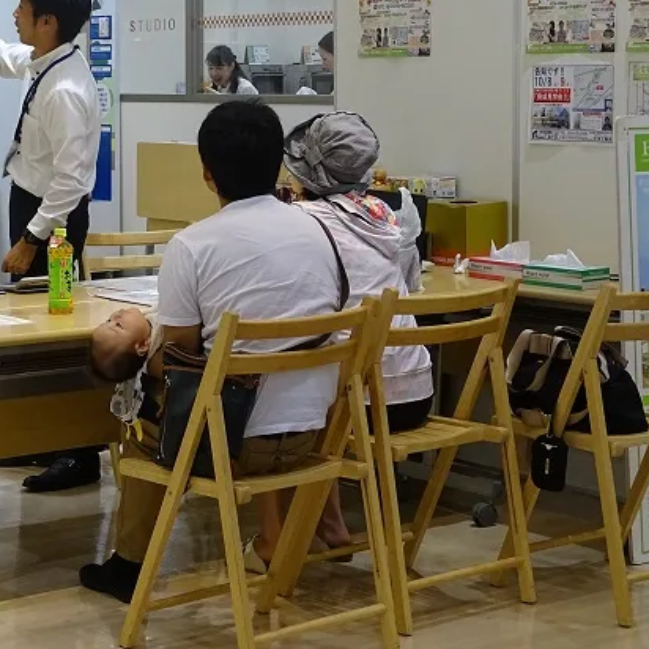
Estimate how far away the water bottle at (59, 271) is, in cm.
439.1
